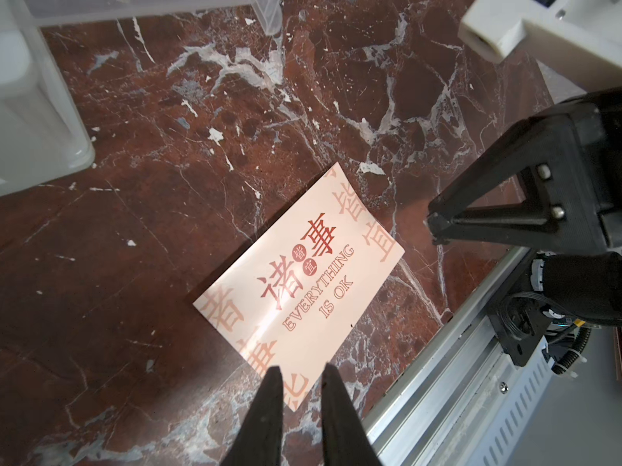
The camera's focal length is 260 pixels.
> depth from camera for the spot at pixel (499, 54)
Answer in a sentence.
From where the picture was taken, the spot at pixel (499, 54) is about 0.145m away.
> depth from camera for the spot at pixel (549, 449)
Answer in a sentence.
From where the picture was taken, the spot at pixel (549, 449) is about 0.287m away.
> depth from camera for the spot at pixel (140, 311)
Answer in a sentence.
From where the picture was taken, the spot at pixel (140, 311) is about 0.143m away.
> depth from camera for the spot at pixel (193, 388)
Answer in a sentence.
From where the picture was taken, the spot at pixel (193, 388) is about 0.150m away.
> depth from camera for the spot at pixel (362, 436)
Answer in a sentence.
From where the picture was taken, the spot at pixel (362, 436) is about 0.065m away.
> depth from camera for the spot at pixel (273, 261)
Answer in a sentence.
From where the picture was taken, the spot at pixel (273, 261) is about 0.179m away.
